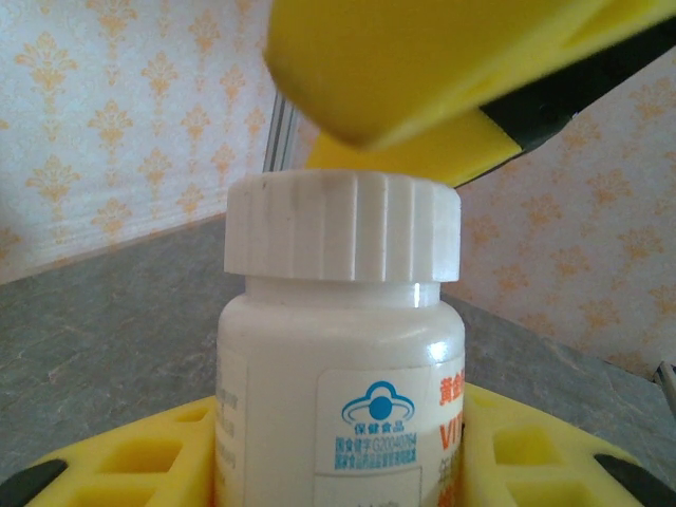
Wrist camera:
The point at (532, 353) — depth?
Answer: 22.1 inches
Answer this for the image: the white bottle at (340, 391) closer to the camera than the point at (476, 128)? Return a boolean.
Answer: True
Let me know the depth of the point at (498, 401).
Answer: 3.3 inches
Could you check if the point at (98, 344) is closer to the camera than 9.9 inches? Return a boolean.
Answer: False
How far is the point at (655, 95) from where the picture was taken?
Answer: 21.5 inches
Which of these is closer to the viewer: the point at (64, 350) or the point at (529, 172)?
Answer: The point at (64, 350)
